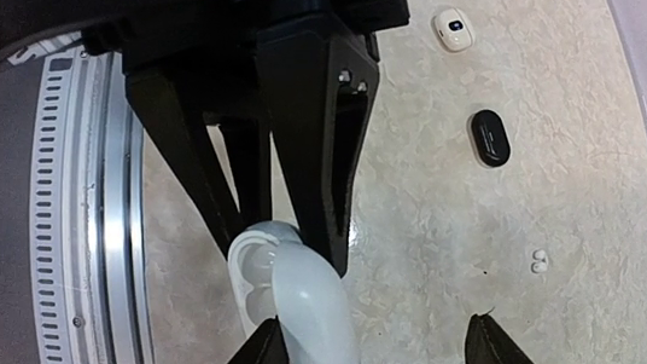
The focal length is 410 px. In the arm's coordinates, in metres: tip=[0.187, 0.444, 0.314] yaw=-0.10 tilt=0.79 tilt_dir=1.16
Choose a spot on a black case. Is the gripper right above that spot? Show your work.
Black case: pixel (489, 137)
Spot straight below the gripper: (285, 277)
Offset right in the image ≈ 0.221 m
Offset up in the image ≈ 0.145 m
Image right, in the arm's axes = (cos(yaw), sin(yaw)) = (cos(-0.10), sin(-0.10)) = (0.995, -0.100)
Image up, in the arm's axes = (-sin(yaw), cos(yaw)) = (0.100, 0.995)
Move = offset right × image right + offset up × image up = 0.221 × (0.995, -0.100) + 0.145 × (0.100, 0.995) = (0.234, 0.122) m
New position = tip + move = (0.187, 0.444) + (0.234, 0.122) = (0.421, 0.566) m
Distance to move = √(0.234² + 0.122²) = 0.264 m
Lined up (within 0.02 m)? 0.264 ≥ 0.02, so no
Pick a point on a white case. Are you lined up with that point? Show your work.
White case: pixel (453, 30)
Spot straight below the gripper: (285, 277)
Offset right in the image ≈ 0.186 m
Offset up in the image ≈ 0.274 m
Image right, in the arm's axes = (cos(yaw), sin(yaw)) = (cos(-0.10), sin(-0.10)) = (0.995, -0.100)
Image up, in the arm's axes = (-sin(yaw), cos(yaw)) = (0.100, 0.995)
Move = offset right × image right + offset up × image up = 0.186 × (0.995, -0.100) + 0.274 × (0.100, 0.995) = (0.212, 0.254) m
New position = tip + move = (0.187, 0.444) + (0.212, 0.254) = (0.399, 0.698) m
Distance to move = √(0.212² + 0.254²) = 0.331 m
Lined up (within 0.02 m)? 0.331 ≥ 0.02, so no
